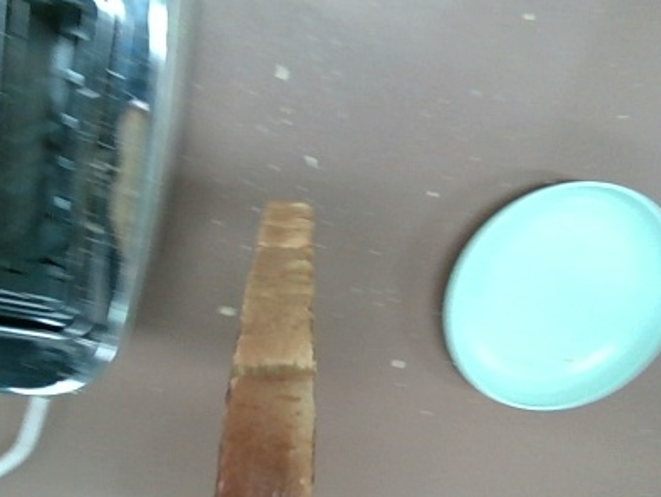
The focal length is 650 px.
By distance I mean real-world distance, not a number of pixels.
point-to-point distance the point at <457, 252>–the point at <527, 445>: 20.9 cm
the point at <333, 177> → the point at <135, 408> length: 25.1 cm
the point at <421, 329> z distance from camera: 54.3 cm
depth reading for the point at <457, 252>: 52.7 cm
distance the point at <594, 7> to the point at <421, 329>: 27.2 cm
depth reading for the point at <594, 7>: 48.4 cm
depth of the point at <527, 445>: 59.7 cm
